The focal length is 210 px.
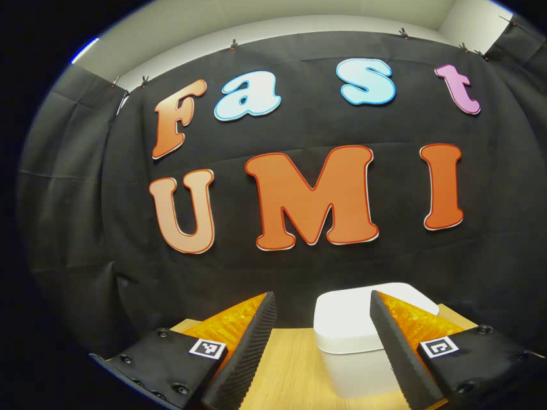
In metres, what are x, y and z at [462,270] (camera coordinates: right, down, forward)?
(0.609, 0.260, 0.433)

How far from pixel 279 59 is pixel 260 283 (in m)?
0.88

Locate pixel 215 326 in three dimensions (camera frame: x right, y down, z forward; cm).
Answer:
(-3.8, 7.6, 9.5)

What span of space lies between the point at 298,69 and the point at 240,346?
76.9cm

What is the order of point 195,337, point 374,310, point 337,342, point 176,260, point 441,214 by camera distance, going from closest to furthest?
point 195,337 → point 374,310 → point 337,342 → point 441,214 → point 176,260

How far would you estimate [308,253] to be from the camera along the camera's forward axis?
0.57 metres

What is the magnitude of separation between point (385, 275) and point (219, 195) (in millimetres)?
572

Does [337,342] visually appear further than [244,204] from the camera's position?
No

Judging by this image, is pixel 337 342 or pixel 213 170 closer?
pixel 337 342

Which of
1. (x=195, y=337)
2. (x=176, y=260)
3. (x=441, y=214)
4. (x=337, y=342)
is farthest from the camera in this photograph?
(x=176, y=260)

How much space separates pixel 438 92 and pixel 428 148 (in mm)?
265

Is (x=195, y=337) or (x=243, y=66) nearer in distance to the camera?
(x=195, y=337)

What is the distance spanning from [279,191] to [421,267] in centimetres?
50.9

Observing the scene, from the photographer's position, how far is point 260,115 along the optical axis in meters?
0.58

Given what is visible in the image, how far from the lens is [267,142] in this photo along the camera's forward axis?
1.886 ft

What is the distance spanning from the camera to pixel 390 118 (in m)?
0.48

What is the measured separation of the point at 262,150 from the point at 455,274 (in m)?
0.78

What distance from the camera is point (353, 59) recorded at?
49.9 cm

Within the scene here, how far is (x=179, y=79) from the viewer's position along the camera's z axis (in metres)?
0.69

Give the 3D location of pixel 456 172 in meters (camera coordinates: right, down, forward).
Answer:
(0.538, -0.118, 0.431)

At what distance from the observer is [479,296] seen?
0.41m

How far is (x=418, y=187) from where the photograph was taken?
0.47m

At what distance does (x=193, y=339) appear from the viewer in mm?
73
